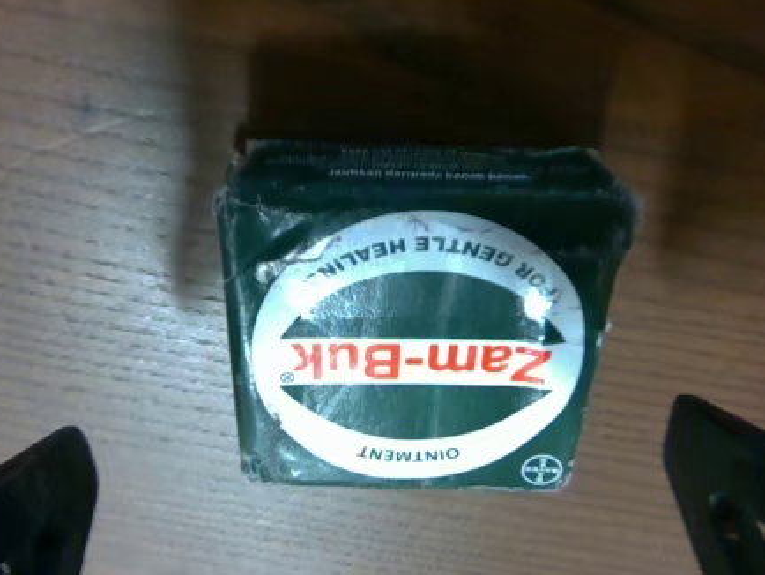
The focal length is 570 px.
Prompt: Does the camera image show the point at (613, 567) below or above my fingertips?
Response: below

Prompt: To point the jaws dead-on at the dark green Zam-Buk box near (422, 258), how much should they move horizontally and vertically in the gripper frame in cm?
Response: right: 0.9 / up: 3.4

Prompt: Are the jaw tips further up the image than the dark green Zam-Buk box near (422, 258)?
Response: no

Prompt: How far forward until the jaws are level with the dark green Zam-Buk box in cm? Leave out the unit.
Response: 0.8

